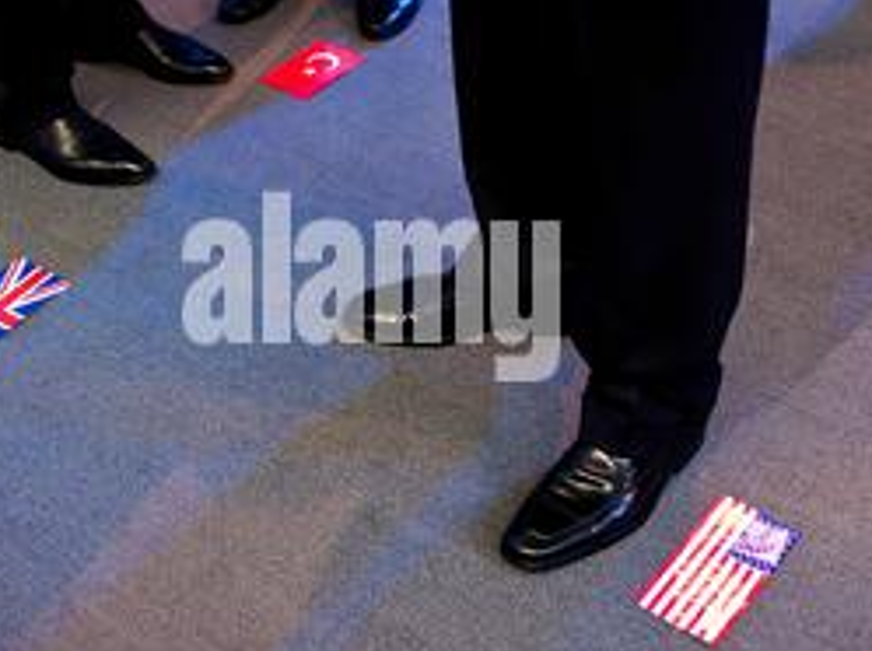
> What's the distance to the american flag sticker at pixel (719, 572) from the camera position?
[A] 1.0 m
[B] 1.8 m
[B]
